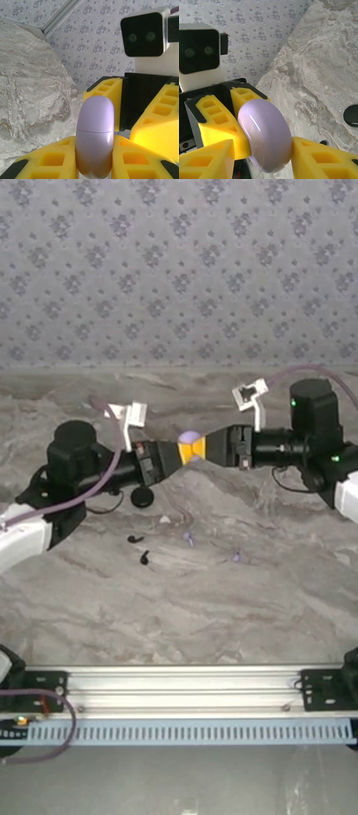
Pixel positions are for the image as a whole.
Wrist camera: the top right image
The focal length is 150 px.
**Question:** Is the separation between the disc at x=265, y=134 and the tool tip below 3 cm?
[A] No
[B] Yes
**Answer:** [B]

